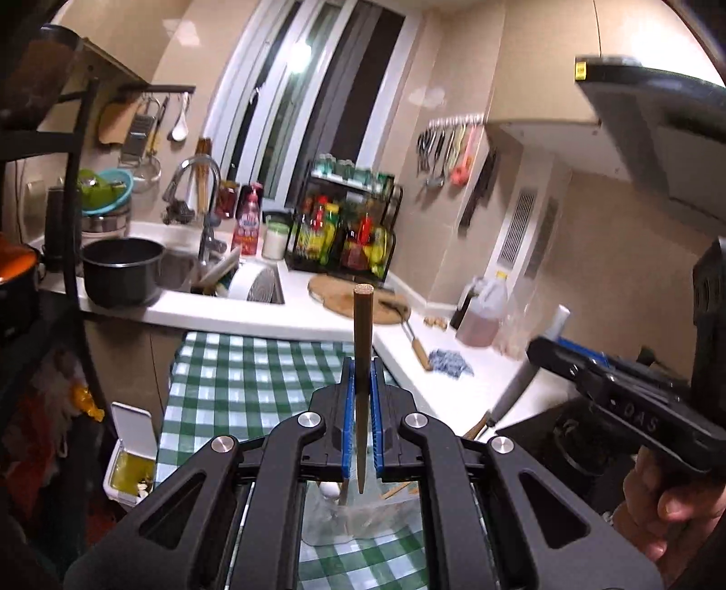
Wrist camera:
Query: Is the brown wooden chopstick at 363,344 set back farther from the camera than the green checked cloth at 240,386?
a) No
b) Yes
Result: a)
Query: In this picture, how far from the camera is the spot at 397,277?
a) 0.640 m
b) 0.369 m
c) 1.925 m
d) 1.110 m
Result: d)
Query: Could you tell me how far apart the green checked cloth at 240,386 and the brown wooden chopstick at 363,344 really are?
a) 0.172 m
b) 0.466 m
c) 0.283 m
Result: b)
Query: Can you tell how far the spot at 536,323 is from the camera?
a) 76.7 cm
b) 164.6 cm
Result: a)
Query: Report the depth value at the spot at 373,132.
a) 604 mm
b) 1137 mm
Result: b)
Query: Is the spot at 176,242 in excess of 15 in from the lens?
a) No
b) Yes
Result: b)
